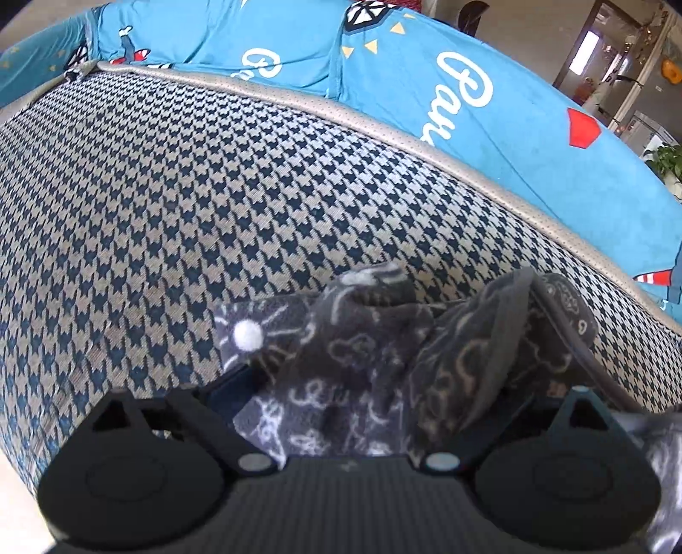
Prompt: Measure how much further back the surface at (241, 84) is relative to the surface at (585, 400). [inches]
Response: about 12.1in

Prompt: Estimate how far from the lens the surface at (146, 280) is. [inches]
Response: about 8.4in

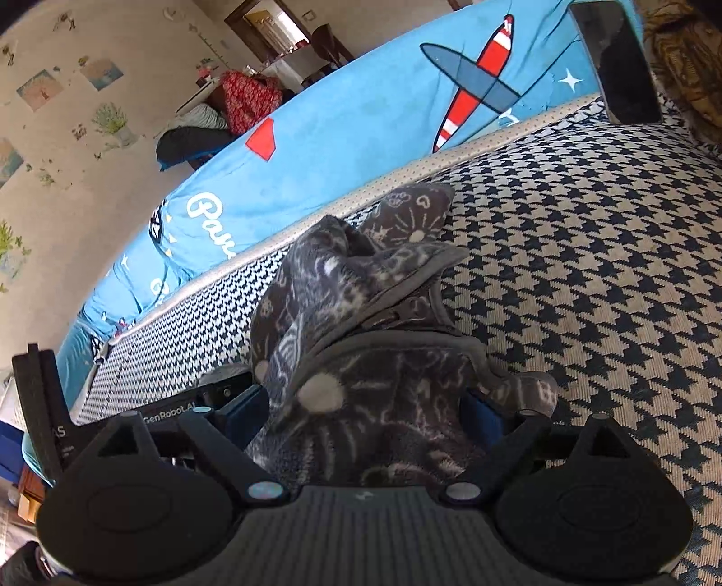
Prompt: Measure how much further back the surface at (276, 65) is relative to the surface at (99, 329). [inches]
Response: about 30.8in

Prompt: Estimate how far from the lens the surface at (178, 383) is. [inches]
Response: about 18.3in

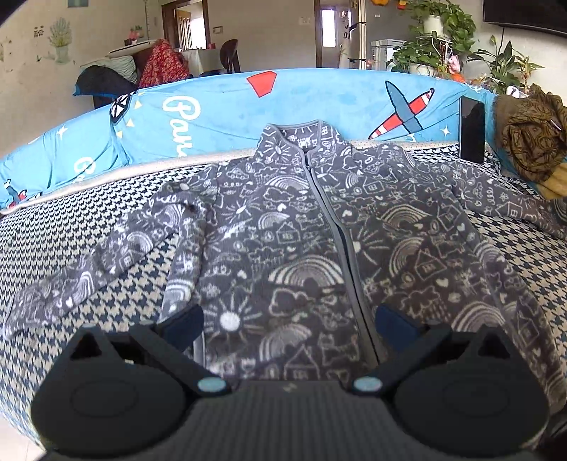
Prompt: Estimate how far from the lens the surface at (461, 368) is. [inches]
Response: about 2.3in

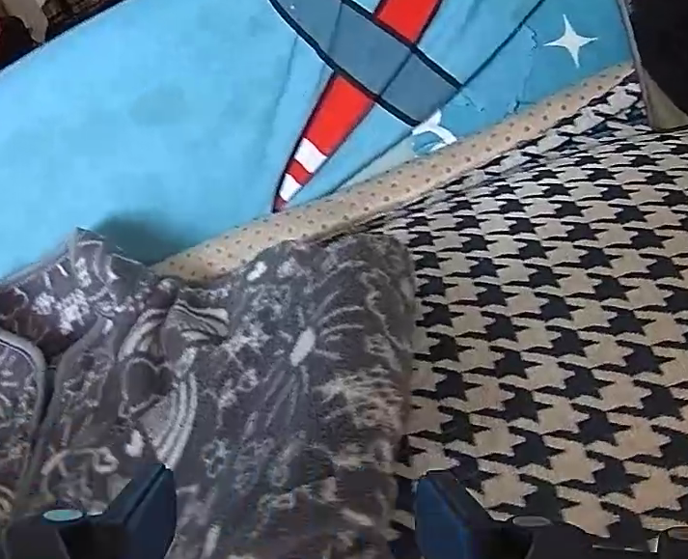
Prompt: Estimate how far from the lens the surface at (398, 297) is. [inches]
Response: about 11.1in

